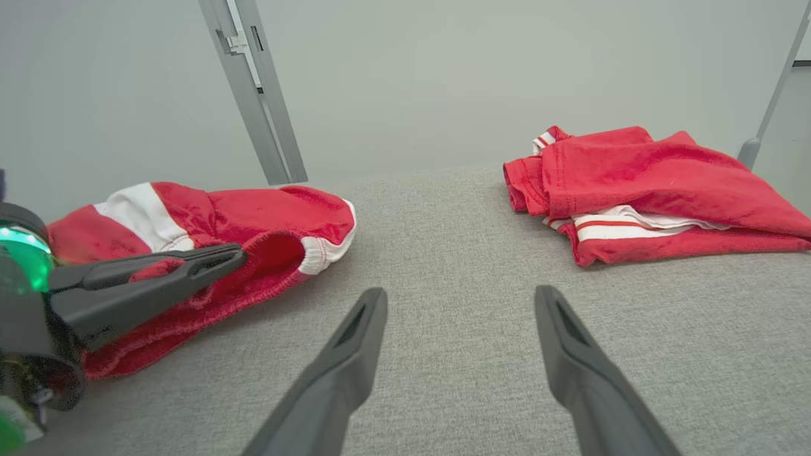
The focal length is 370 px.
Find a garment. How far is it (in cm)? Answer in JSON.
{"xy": [648, 199], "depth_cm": 26.0}
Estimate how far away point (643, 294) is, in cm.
23.2
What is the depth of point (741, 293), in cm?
23.0
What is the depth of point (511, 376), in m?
0.19
